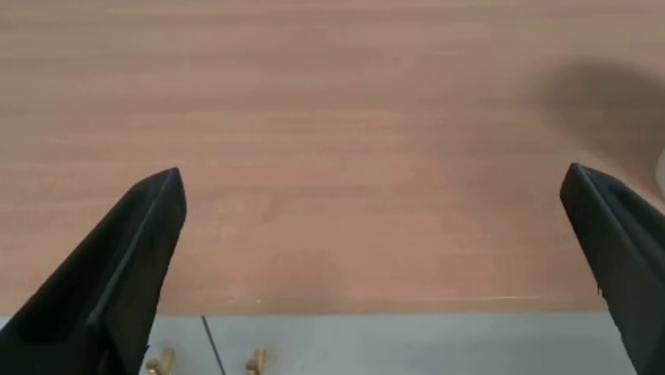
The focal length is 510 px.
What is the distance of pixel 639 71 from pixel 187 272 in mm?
530

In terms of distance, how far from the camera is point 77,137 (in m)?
0.487

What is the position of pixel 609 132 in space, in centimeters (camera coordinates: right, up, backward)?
(26.4, 5.2, -48.5)

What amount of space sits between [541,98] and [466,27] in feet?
0.584

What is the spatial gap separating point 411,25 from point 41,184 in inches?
18.29

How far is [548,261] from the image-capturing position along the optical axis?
1.194 feet

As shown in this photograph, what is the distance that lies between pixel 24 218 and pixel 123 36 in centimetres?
32.7

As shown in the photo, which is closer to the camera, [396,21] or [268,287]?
[268,287]

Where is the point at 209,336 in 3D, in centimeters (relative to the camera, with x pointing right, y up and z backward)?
(-8.7, -10.5, -35.9)

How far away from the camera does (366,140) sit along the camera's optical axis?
478 mm

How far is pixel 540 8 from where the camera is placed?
703 mm

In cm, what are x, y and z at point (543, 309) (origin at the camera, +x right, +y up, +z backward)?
(14.1, -8.2, -33.7)

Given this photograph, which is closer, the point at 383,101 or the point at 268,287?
the point at 268,287

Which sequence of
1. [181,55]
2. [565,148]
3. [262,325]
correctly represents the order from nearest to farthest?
[262,325] < [565,148] < [181,55]

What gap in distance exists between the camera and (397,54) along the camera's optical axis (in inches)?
24.00

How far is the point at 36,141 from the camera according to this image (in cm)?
48.1

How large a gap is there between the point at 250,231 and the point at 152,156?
0.135 meters

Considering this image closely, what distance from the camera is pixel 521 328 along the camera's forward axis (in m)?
0.348

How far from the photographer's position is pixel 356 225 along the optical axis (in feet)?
1.294

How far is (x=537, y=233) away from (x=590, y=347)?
9.0 cm

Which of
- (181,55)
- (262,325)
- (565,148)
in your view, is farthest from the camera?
(181,55)

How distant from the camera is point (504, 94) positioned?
0.537m

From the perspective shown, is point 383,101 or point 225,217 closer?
point 225,217
